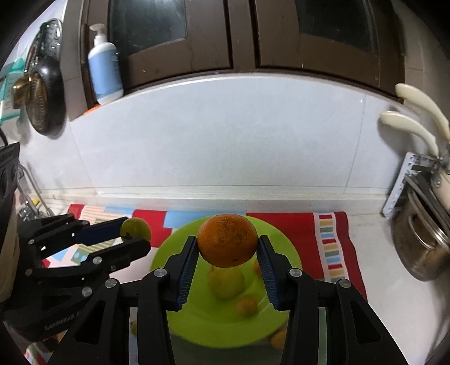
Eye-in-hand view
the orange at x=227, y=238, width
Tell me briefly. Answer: The orange at x=227, y=238: about 4.0 cm.
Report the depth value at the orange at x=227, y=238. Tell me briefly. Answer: Depth: 10.5 cm.
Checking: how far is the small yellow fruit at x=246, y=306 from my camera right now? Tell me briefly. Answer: Roughly 17.2 cm from the viewpoint.
